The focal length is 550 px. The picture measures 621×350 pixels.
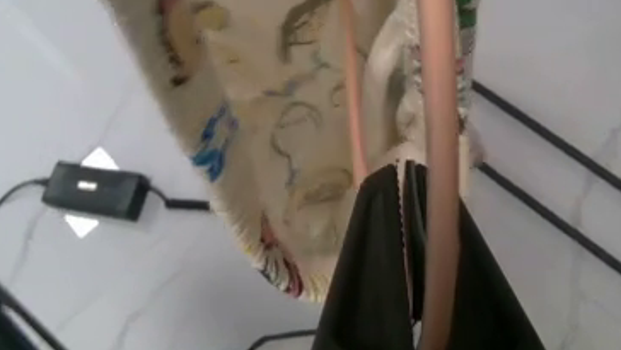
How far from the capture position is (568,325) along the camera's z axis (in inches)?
37.88

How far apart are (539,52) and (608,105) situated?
0.617 ft

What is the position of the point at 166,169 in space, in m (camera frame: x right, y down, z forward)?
(-0.308, -0.010, 1.222)

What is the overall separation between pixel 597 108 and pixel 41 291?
1.22m

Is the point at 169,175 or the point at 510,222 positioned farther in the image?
the point at 169,175

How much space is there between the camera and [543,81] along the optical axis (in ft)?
3.83

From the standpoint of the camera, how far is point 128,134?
1273 millimetres

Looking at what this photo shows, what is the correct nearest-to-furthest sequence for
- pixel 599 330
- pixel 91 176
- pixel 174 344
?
pixel 599 330 < pixel 174 344 < pixel 91 176

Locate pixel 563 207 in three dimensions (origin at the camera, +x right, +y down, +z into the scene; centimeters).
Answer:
(50.0, 6.3, 104.8)

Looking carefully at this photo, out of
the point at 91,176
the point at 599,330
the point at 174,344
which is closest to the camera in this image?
the point at 599,330

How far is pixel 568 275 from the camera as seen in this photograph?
1.00 m

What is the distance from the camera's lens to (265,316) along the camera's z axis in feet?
3.50

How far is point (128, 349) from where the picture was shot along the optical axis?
1090mm

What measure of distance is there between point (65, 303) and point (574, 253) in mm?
1013

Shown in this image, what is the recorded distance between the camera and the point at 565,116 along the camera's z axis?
3.692 ft

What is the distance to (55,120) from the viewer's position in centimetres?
131.9

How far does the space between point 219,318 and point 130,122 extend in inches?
19.73

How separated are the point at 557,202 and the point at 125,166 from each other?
912mm

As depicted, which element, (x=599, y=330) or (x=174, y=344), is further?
(x=174, y=344)

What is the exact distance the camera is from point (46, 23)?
56.80 inches

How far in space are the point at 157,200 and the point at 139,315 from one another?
0.24 meters

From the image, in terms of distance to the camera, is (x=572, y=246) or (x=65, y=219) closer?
(x=572, y=246)

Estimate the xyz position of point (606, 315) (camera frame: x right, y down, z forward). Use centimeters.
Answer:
(54.2, 25.6, 95.7)
